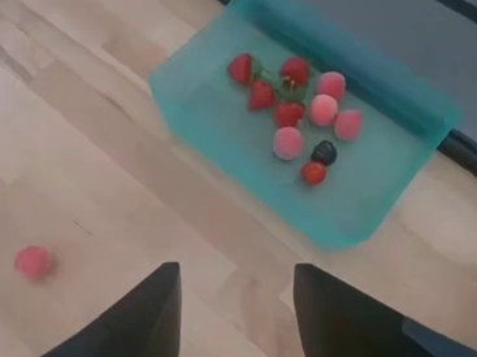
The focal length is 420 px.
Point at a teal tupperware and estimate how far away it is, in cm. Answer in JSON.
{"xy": [267, 26], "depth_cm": 49.3}
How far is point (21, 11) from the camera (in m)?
0.521
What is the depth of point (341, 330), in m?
0.078
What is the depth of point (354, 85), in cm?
47.2
